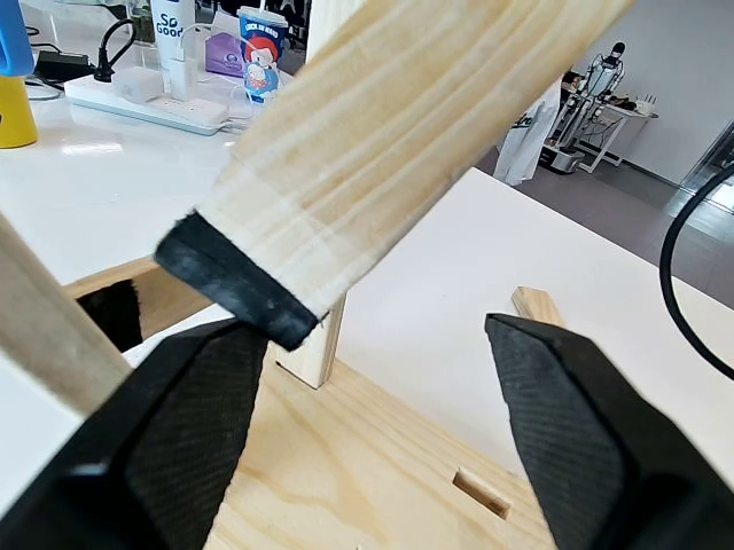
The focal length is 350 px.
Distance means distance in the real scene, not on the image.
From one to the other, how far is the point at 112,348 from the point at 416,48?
10.6cm

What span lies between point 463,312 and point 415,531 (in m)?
0.231

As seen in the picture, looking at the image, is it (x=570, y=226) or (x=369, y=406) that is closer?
(x=369, y=406)

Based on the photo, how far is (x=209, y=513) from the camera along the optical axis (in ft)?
0.218

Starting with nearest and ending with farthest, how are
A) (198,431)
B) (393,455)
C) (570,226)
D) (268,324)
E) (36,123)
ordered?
(198,431), (268,324), (393,455), (36,123), (570,226)

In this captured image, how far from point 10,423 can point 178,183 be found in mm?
323

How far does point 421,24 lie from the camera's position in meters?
0.072

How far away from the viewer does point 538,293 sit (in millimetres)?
399

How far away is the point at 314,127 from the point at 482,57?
0.126ft

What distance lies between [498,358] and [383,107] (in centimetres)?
6.7

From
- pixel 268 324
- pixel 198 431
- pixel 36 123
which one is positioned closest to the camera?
pixel 198 431

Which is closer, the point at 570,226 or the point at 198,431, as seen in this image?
the point at 198,431

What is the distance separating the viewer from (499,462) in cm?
25.2

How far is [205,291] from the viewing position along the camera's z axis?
3.32 inches

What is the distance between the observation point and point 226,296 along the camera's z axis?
0.084 m

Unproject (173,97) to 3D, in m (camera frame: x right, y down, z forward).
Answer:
(-0.329, -0.331, 0.569)

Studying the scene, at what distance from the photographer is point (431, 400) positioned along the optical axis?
0.913ft

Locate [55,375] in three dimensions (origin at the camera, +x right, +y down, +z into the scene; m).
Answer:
(-0.076, 0.018, 0.082)

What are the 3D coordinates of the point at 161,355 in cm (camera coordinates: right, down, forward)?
(-4.0, 1.0, 6.6)

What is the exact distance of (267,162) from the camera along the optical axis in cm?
7.6

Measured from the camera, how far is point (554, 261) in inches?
20.22

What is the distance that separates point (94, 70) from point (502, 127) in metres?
0.834

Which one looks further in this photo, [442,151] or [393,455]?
[393,455]
